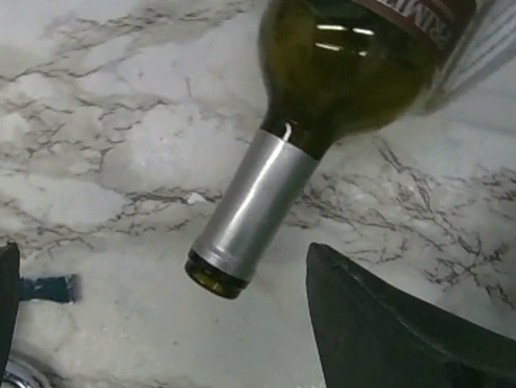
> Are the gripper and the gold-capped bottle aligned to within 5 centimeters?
No
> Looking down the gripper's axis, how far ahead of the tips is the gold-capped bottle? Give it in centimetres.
8.6
